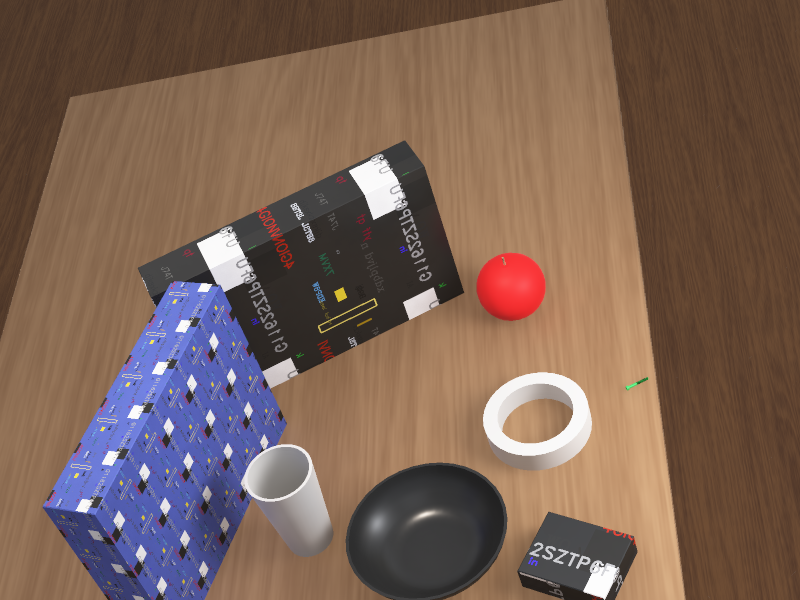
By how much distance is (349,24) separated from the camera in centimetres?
361.7

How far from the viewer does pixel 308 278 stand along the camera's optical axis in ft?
5.00

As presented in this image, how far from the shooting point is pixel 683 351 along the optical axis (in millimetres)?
2634

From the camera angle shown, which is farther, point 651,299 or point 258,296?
point 651,299

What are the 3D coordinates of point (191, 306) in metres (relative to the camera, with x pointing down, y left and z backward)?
(0.006, 0.198, -1.397)

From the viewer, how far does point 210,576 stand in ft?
4.70

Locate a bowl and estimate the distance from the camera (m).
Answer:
(426,532), 1.410 m

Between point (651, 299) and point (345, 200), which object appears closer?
point (345, 200)

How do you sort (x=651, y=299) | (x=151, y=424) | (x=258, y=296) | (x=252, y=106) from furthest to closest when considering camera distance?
1. (x=651, y=299)
2. (x=252, y=106)
3. (x=258, y=296)
4. (x=151, y=424)

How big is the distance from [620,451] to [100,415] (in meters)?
0.49

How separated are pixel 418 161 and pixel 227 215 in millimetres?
399

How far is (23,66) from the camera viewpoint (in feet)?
12.66

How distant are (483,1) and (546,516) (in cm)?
236.8

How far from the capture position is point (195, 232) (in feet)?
5.96

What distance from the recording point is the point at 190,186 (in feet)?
6.18

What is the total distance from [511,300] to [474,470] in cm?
21.3

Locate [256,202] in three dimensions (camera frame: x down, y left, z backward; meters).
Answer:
(-0.121, 0.178, -1.827)

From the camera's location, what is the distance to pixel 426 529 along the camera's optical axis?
55.61 inches
